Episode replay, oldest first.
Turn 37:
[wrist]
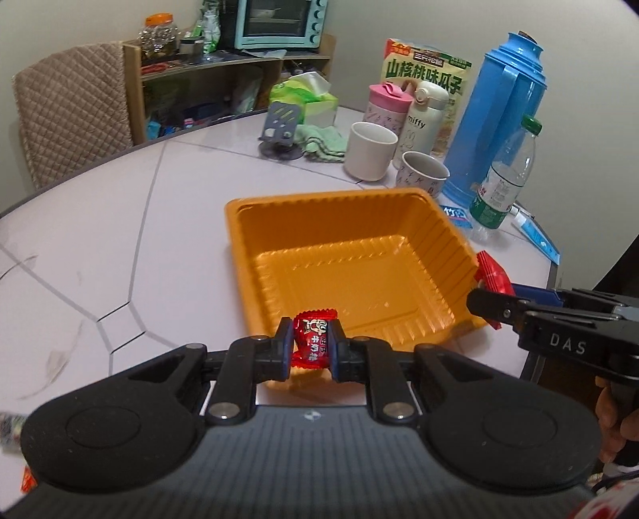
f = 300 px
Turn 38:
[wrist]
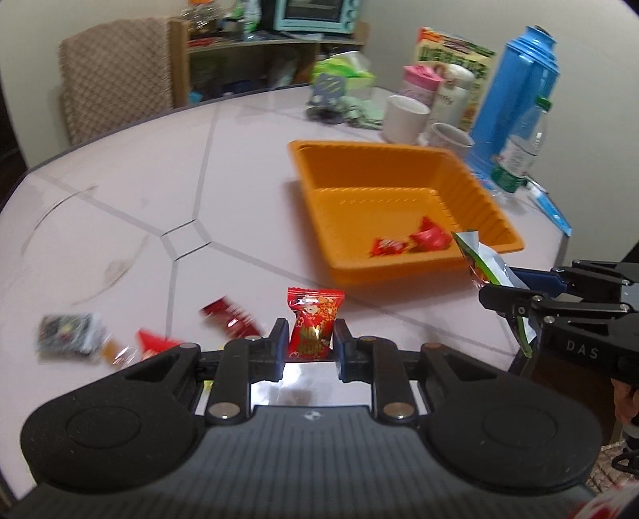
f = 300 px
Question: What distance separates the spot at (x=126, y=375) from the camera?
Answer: 69 mm.

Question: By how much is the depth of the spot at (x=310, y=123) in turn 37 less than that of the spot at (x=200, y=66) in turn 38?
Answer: 536 mm.

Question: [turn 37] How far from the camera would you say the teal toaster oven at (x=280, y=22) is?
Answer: 994 mm.

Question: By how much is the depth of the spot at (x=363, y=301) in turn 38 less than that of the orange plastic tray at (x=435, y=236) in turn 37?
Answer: 61 mm.

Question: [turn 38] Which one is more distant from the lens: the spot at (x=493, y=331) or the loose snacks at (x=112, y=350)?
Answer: The spot at (x=493, y=331).

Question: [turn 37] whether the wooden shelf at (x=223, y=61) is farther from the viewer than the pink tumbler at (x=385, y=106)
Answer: Yes.

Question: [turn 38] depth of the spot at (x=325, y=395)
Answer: 243 mm.

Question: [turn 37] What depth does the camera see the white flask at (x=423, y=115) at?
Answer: 470 mm.

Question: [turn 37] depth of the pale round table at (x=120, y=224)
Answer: 359 mm.

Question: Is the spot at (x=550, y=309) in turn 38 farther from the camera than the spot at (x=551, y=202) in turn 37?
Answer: No.

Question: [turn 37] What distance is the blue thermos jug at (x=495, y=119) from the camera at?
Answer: 369 mm.

